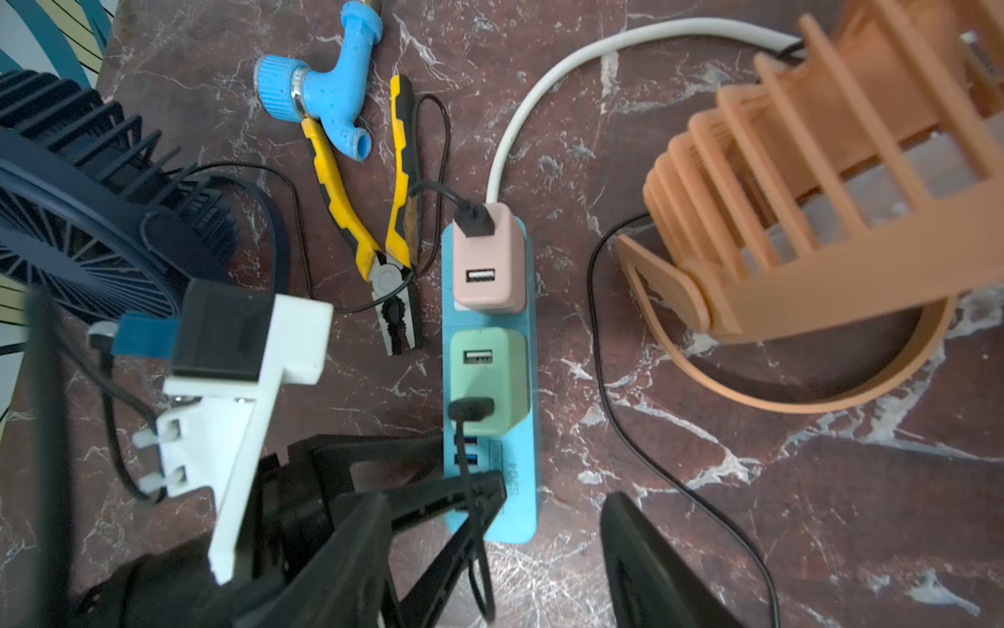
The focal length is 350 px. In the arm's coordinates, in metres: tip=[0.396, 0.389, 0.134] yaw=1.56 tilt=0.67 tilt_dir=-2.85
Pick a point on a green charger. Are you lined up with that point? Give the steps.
Green charger: at (486, 349)
Spot straight below the gripper: (534, 448)
Offset right in the picture ≈ -0.017 m
Offset up in the picture ≈ 0.044 m
Picture right, in the arm's axes = (cos(yaw), sin(yaw)) = (cos(1.56), sin(1.56)) = (0.011, 1.000)
Picture up, in the arm's axes = (-sin(yaw), cos(yaw)) = (-1.000, 0.011)
Move = offset right × picture right + offset up × picture up = -0.017 × (0.011, 1.000) + 0.044 × (-1.000, 0.011) = (-0.044, -0.017) m
Target = tip + move = (0.396, 0.389) + (-0.044, -0.017) = (0.352, 0.372) m
Length of the move = √((-0.044)² + (-0.017)²) = 0.047 m
Lined up (within 0.02 m)? 0.047 ≥ 0.02, so no
